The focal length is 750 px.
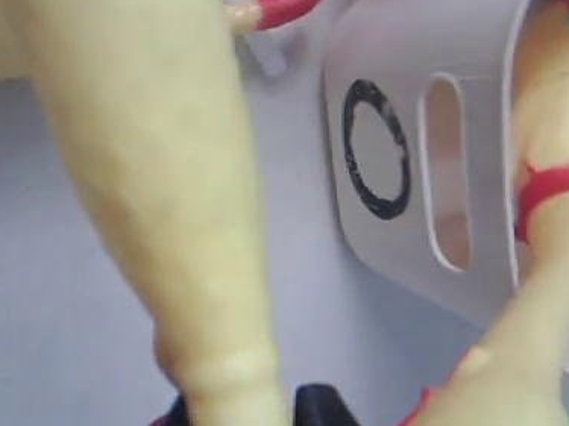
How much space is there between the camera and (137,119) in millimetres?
84

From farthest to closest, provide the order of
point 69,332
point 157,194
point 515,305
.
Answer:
point 69,332 → point 515,305 → point 157,194

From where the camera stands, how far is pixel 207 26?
0.09 meters

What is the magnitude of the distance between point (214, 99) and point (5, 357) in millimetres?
282

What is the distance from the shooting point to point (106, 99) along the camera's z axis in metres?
0.08

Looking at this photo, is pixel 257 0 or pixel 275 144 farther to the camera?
pixel 275 144

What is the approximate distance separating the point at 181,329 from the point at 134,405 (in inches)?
11.48

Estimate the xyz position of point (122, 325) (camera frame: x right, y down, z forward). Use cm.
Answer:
(-7.8, 5.4, 35.4)

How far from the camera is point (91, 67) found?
0.08m

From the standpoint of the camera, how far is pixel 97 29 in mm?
81

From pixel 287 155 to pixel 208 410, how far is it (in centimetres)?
29.5

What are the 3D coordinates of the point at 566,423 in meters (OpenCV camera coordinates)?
(0.078, 0.058, 0.209)

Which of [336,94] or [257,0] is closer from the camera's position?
[257,0]

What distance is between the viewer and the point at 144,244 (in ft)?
0.29

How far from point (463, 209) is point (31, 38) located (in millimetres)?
241

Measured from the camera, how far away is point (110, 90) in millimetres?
83

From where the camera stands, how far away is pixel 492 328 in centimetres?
23.5

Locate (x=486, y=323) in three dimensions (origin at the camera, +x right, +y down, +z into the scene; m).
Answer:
(0.080, 0.044, 0.299)

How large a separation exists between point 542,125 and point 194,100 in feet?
0.79

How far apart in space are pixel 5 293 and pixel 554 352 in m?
0.23

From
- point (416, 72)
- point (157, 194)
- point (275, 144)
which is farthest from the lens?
point (275, 144)

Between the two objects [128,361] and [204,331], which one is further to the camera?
[128,361]

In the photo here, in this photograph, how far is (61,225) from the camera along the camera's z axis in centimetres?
33.5
